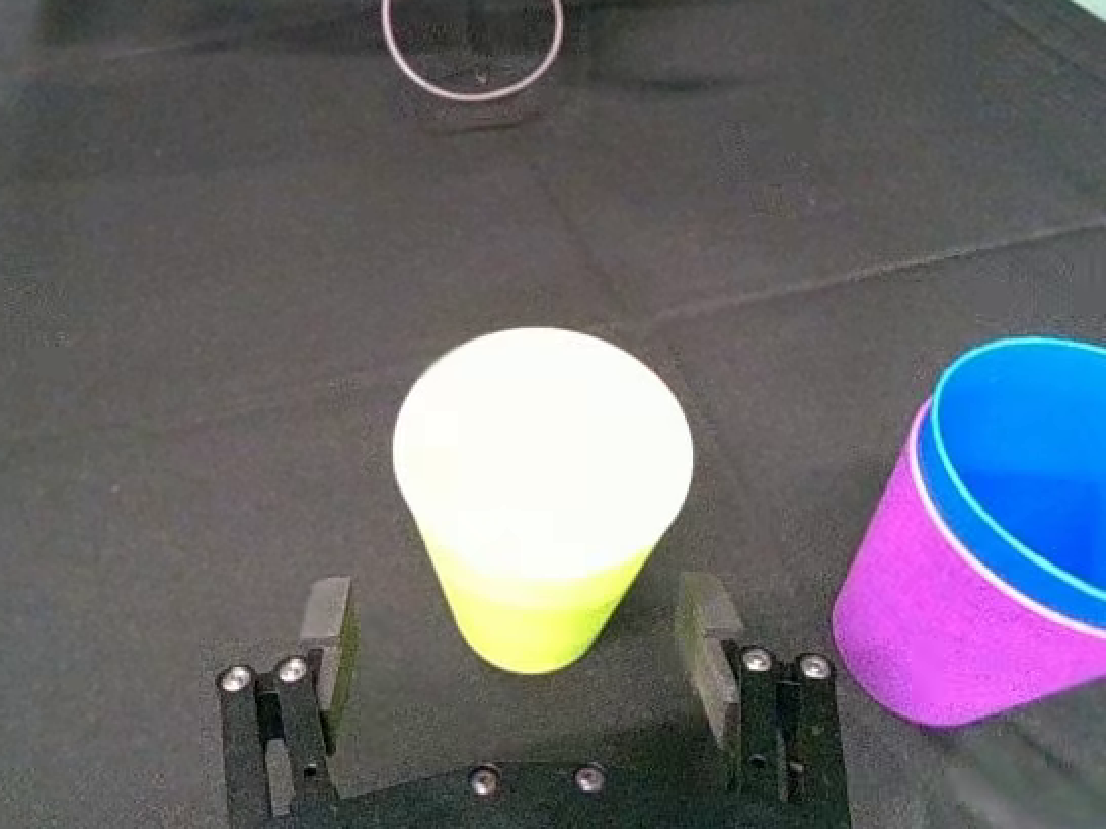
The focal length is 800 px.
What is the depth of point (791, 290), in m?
0.314
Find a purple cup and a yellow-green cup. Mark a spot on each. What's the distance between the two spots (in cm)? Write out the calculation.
Purple cup: pixel (936, 639), depth ≈ 17.4 cm
Yellow-green cup: pixel (495, 487), depth ≈ 17.0 cm
Difference in the image plane ≈ 10.3 cm
Depth difference = 17.4 - 17.0 = 0.4 cm
Total distance = √(difference in the image plane² + depth difference²) = √(10.3² + 0.4²) = 10.3 cm
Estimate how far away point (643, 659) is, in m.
0.221
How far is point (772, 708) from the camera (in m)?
0.148
